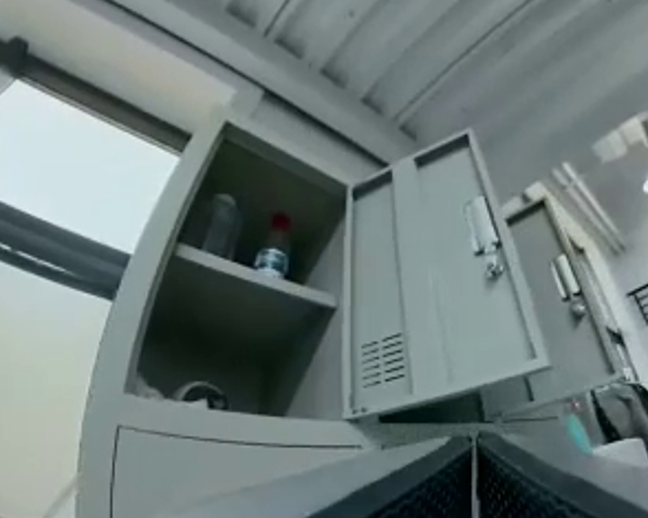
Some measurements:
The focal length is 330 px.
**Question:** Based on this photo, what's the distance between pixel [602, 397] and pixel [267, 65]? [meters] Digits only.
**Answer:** 2.70

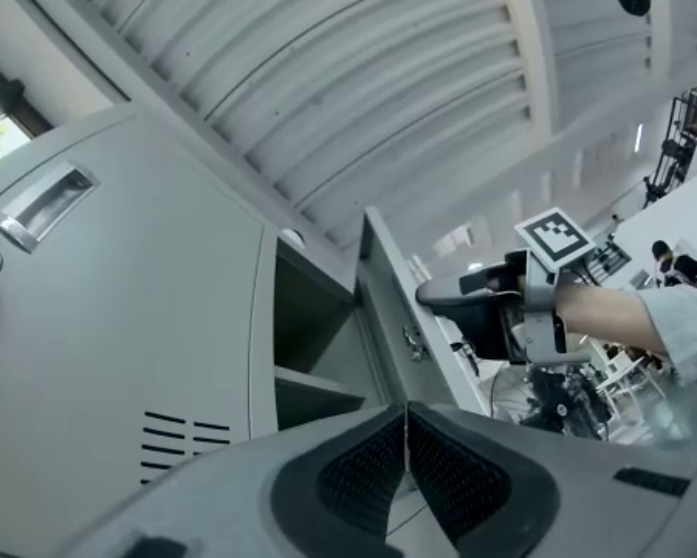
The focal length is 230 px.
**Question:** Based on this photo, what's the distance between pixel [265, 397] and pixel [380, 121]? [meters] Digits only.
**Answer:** 1.45

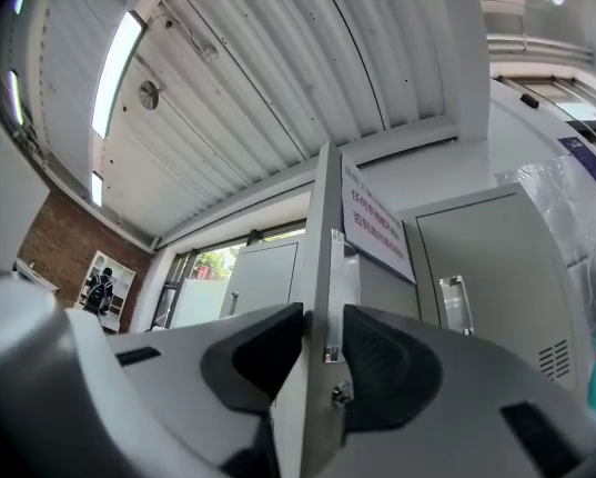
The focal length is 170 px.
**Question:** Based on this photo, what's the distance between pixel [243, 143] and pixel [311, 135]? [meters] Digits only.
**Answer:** 0.62

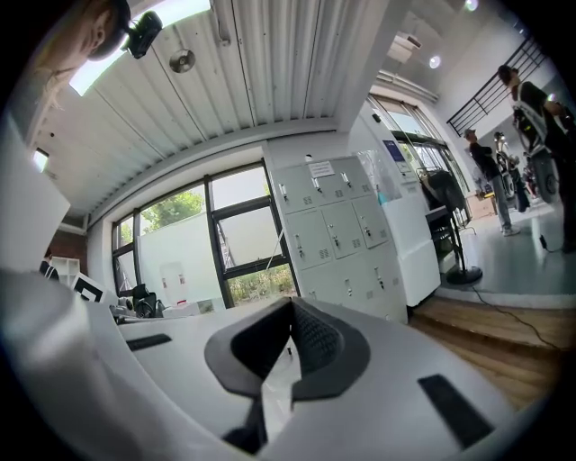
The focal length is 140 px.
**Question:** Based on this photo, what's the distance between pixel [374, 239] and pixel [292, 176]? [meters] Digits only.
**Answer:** 0.89

